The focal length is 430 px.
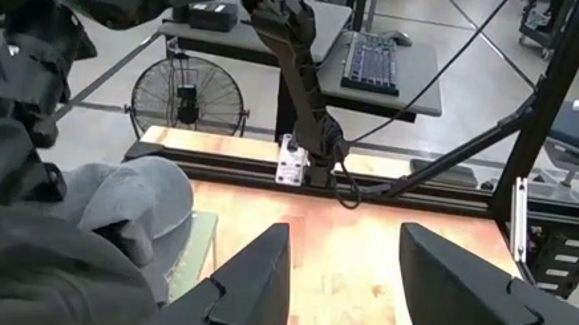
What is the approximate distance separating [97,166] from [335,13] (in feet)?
3.917

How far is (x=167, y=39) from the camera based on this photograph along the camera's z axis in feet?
4.019

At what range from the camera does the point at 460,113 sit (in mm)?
3282

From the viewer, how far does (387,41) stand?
1.494 m

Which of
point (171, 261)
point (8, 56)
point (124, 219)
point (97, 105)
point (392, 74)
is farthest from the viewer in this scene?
point (97, 105)

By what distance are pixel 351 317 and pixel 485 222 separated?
1.273 feet

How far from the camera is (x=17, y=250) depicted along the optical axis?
28.5 cm

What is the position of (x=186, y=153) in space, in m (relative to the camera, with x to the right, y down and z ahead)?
(-0.211, -0.019, 0.892)

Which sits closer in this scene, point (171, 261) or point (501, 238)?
point (171, 261)

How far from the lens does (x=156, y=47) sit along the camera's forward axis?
3.901 m

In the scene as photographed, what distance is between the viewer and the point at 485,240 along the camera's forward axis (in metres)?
0.789

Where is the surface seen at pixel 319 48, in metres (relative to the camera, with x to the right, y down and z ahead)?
(0.082, -0.309, 1.160)

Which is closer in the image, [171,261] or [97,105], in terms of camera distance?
[171,261]

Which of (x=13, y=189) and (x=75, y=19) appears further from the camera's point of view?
(x=75, y=19)

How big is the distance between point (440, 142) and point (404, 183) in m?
2.183

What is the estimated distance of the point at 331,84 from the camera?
115.6 centimetres

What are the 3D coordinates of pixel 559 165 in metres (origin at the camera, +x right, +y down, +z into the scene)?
(1.320, 0.012, 2.039)

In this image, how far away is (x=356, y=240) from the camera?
0.754m

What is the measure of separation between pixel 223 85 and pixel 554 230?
1700 millimetres

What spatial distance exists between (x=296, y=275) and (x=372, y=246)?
15.6cm

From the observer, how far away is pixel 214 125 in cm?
228.1

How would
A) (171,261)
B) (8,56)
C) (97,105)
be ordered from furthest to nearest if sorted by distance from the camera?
1. (97,105)
2. (171,261)
3. (8,56)

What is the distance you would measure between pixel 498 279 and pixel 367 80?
112.5cm
